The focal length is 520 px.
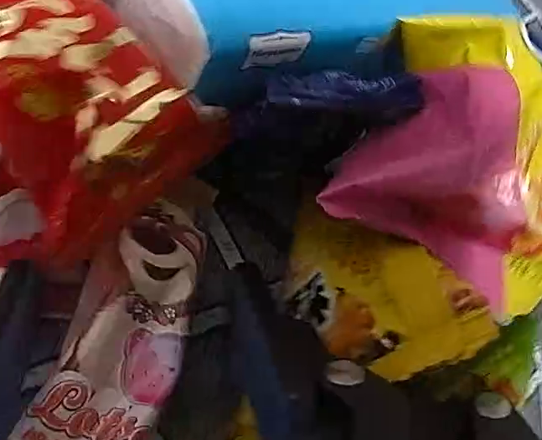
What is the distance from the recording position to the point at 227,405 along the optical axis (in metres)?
0.124

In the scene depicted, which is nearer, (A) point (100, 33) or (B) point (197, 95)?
(A) point (100, 33)

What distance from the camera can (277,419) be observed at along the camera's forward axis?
7.9 centimetres

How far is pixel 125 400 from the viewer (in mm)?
97

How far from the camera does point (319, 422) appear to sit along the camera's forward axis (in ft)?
0.253

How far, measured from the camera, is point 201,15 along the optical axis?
10.5 centimetres

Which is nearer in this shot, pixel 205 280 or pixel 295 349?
pixel 295 349

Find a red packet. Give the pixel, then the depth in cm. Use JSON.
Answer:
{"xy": [75, 91], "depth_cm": 8.6}

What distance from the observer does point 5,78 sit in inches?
3.12

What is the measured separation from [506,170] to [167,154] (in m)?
0.071

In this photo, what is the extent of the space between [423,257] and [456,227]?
10 mm

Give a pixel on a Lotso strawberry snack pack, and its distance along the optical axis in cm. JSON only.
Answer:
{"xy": [92, 434], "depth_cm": 9.1}

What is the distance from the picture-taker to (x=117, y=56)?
3.56 inches

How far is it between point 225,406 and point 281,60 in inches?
3.39

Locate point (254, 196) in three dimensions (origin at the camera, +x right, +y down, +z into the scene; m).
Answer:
(-0.005, -0.007, 0.156)

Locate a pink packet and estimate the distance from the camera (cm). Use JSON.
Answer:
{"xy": [436, 183], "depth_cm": 10.1}

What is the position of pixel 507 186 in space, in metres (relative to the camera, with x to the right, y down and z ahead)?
(0.050, -0.005, 0.101)

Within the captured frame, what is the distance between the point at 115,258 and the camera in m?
0.107

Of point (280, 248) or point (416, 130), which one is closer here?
point (416, 130)

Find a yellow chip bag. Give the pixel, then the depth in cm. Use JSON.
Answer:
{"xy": [536, 150], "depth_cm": 10.5}

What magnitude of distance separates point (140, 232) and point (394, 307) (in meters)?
0.057
